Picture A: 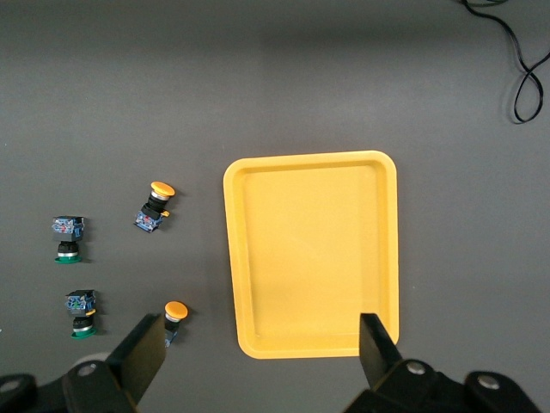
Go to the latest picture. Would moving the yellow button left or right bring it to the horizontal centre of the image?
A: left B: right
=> B
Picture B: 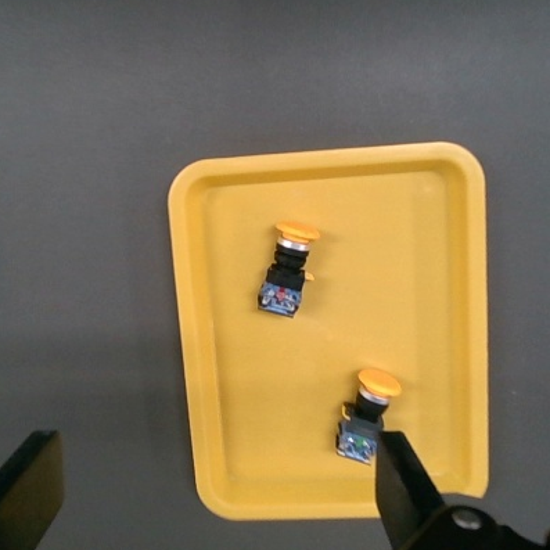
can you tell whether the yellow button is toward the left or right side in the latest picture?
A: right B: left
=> A
